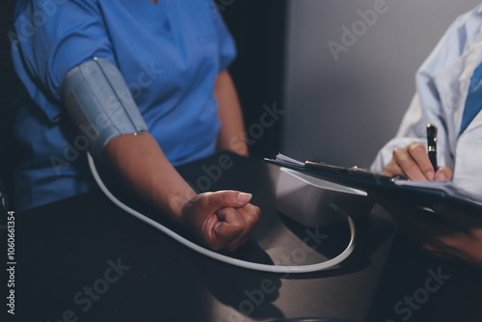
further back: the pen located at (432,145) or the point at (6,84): the point at (6,84)
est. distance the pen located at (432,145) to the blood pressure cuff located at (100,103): 605 mm
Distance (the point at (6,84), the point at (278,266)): 859 mm
